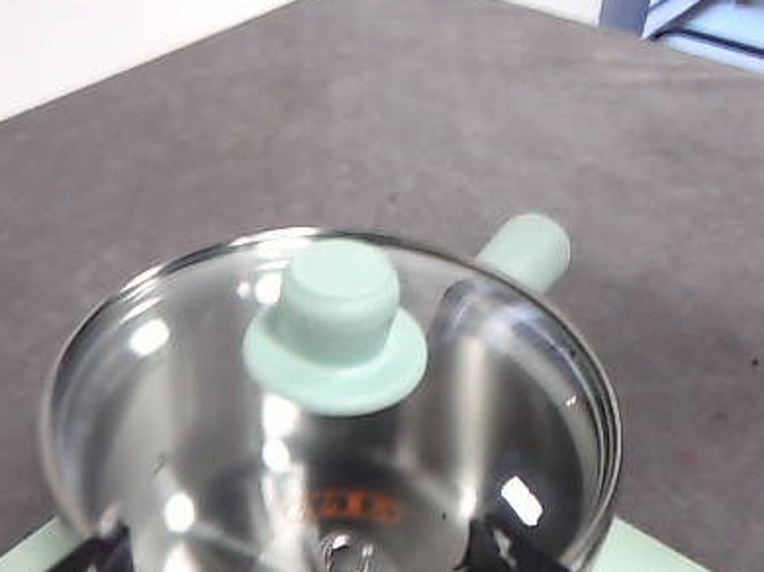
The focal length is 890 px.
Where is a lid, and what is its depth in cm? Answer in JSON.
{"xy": [247, 449], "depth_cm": 28.3}
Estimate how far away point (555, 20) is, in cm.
84.6
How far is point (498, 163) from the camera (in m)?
0.641
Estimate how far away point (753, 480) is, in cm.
41.7
